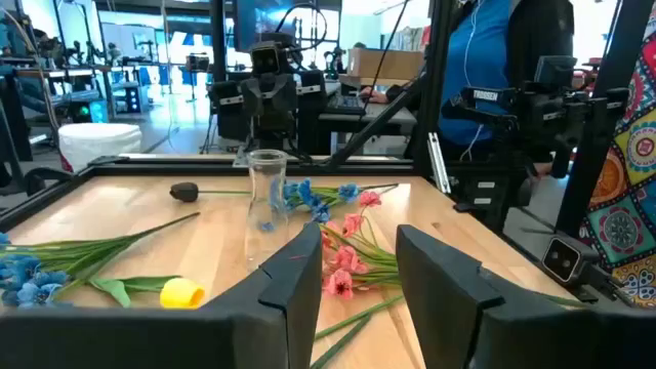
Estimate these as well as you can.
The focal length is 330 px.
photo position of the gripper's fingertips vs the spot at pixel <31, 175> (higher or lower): lower
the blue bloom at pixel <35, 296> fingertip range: 13.1 inches
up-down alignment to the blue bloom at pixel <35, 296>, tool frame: down: 5.3 inches
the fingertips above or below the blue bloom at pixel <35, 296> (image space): above
